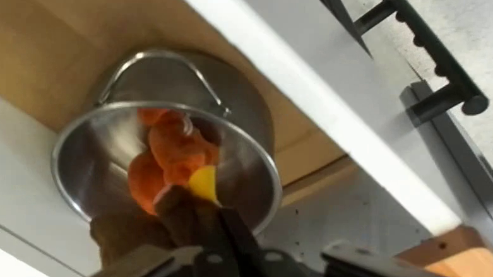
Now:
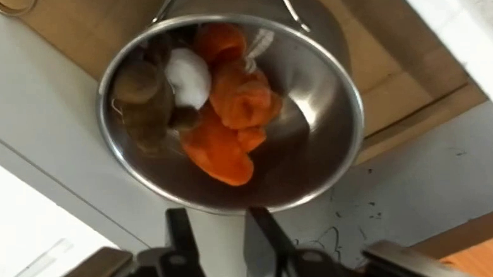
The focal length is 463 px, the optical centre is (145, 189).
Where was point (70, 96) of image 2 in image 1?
[27, 152]
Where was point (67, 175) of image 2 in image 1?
[26, 230]
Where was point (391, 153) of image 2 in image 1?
[313, 198]
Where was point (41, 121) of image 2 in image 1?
[0, 181]
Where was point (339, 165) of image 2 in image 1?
[266, 214]
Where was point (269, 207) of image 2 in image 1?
hidden
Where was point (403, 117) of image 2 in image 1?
[323, 166]
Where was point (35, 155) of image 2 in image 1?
out of view
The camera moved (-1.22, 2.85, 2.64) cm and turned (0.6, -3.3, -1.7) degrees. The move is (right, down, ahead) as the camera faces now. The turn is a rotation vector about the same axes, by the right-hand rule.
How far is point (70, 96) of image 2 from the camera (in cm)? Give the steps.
In image 1: (27, 152)
Lens distortion: small
Corrected for the turn = (27, 152) rotated by (-0.6, 3.3, 1.7) degrees = (56, 154)
Parallax in y = 154 - 96 = 58 px
Pixels from centre = 154 - 189 = -35 px
Depth = (focal length * move down - pixels from centre * move ahead) / parallax = (463 * 2.85 - (-35) * 2.64) / 58 = (1319.55 - (-92.4)) / 58 = 1411.95 / 58 = 24.3 cm
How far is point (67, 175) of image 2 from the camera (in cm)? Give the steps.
In image 1: (26, 230)
Lens distortion: small
Corrected for the turn = (26, 230) rotated by (-0.6, 3.3, 1.7) degrees = (53, 231)
Parallax in y = 231 - 175 = 56 px
Pixels from centre = 231 - 189 = 42 px
Depth = (focal length * move down - pixels from centre * move ahead) / parallax = (463 * 2.85 - 42 * 2.64) / 56 = (1319.55 - 110.88) / 56 = 1208.67 / 56 = 21.6 cm
